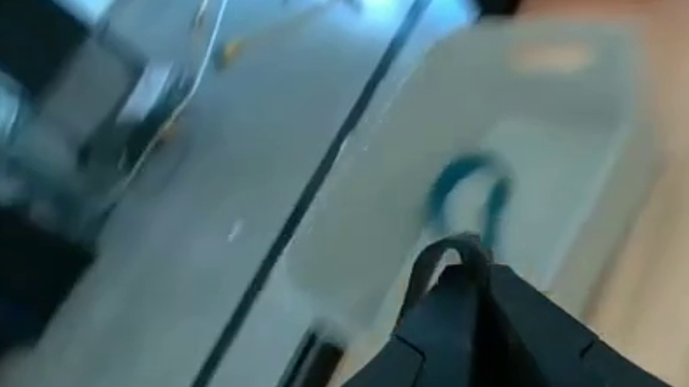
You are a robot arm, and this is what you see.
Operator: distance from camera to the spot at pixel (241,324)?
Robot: 1.79 m
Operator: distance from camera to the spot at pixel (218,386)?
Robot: 1.69 m
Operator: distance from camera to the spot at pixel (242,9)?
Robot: 3.39 m
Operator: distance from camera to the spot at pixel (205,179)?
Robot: 2.47 m
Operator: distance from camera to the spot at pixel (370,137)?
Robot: 0.33 m
